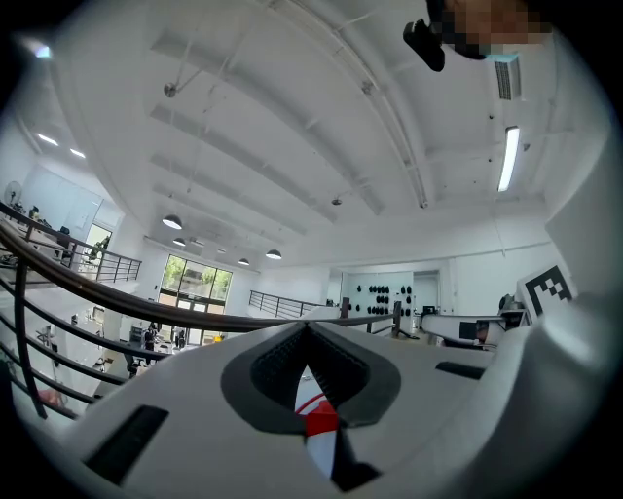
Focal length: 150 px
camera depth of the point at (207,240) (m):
6.00
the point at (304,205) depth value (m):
4.48
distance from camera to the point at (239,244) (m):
7.00
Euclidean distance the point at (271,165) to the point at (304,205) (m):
1.64
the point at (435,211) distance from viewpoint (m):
2.93
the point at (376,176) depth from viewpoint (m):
2.90
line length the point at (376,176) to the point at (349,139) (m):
1.06
